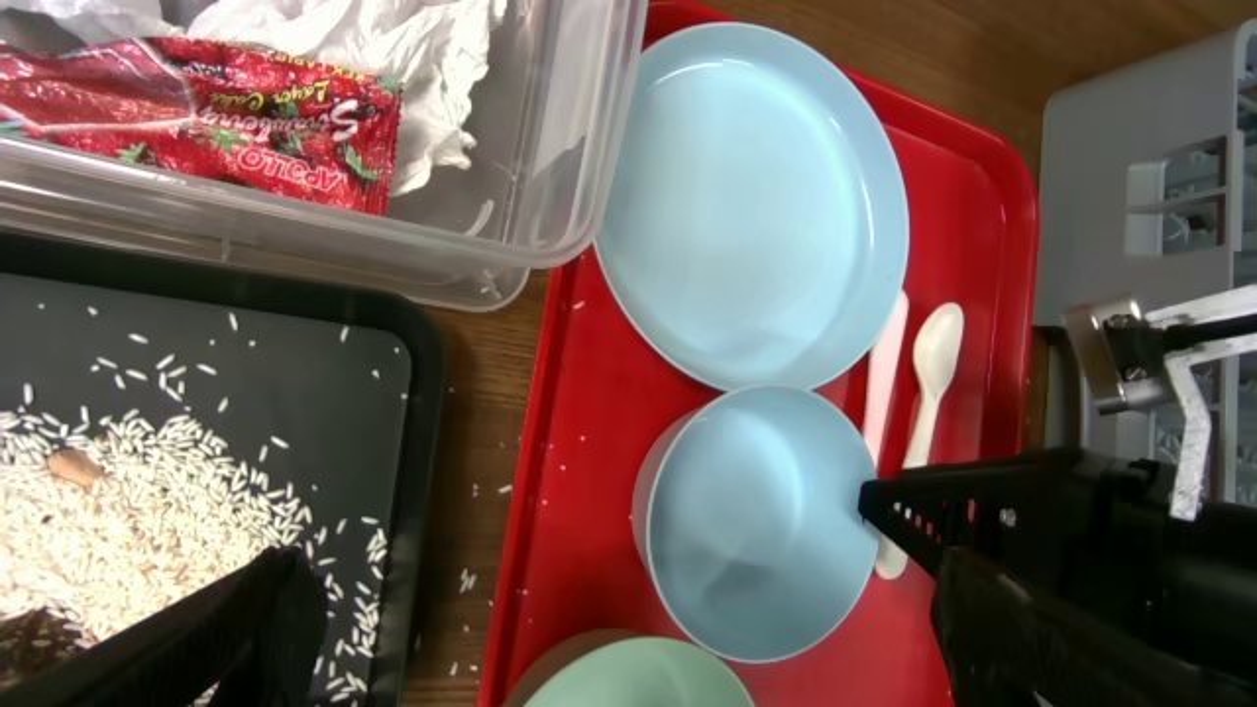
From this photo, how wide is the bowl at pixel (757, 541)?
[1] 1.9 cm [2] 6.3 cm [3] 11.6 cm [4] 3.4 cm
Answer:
[3] 11.6 cm
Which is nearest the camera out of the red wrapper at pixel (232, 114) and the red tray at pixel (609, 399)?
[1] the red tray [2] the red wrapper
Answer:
[2] the red wrapper
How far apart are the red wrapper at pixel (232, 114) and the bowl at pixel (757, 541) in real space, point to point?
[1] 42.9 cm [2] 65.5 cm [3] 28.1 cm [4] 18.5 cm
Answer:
[3] 28.1 cm
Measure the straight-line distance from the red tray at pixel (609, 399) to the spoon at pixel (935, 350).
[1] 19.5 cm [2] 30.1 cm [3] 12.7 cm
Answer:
[1] 19.5 cm
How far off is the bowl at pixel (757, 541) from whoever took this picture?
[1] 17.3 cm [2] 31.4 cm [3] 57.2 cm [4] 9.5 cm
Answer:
[2] 31.4 cm
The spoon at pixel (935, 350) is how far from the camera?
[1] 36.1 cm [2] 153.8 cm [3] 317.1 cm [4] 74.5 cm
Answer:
[1] 36.1 cm
